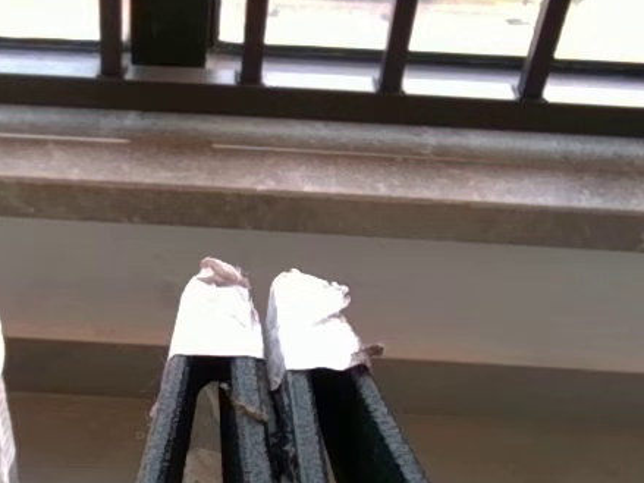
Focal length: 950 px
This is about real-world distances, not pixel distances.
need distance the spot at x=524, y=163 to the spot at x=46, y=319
about 488 mm
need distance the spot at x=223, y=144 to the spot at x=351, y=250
about 156 mm
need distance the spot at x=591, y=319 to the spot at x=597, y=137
about 178 mm
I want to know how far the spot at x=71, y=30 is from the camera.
about 924 mm
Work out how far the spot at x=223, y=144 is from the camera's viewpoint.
about 909 mm
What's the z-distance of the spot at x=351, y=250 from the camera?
about 924 mm
